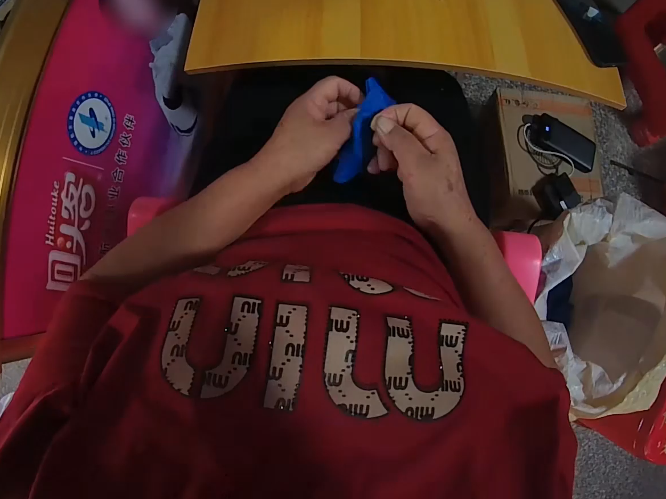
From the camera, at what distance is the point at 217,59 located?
38.0 cm

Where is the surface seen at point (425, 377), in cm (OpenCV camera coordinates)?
(4.9, 6.3, 16.4)

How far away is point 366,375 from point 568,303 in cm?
78.3

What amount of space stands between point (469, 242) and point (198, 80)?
581 mm

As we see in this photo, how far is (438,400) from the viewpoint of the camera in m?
0.158

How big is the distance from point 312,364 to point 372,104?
8.60 inches

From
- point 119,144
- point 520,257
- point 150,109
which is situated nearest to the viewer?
point 520,257

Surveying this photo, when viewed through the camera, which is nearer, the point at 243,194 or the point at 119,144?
the point at 243,194

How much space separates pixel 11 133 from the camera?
0.768 ft

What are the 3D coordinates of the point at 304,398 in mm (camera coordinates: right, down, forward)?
(-11, 72, 159)

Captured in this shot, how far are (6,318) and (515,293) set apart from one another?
1.741 feet

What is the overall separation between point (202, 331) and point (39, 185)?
33.4cm

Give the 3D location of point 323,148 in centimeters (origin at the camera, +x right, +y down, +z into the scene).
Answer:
(-0.6, -8.0, 27.3)

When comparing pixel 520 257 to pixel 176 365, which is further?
pixel 520 257

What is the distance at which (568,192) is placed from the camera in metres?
0.602

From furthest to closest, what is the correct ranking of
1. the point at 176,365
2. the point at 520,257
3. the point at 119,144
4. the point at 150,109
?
1. the point at 150,109
2. the point at 119,144
3. the point at 520,257
4. the point at 176,365

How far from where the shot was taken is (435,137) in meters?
0.257

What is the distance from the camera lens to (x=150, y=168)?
1.693 ft

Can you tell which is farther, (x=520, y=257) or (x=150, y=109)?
(x=150, y=109)

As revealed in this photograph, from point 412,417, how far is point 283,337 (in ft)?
0.251

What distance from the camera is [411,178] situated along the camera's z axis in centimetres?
25.7

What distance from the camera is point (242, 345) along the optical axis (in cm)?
16.2

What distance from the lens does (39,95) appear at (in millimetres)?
270
